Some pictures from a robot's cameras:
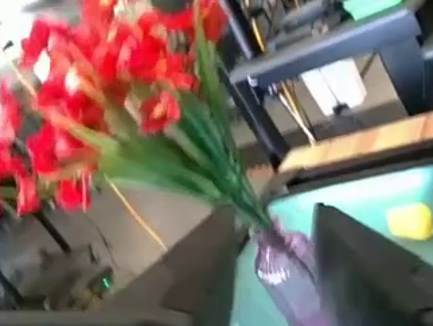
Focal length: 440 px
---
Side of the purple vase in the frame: right.
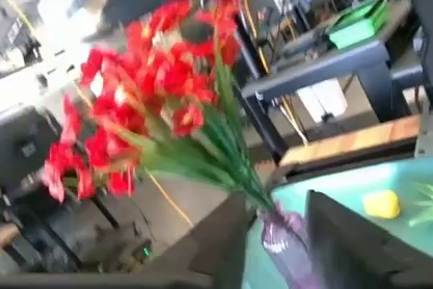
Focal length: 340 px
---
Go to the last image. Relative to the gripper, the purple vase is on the right.
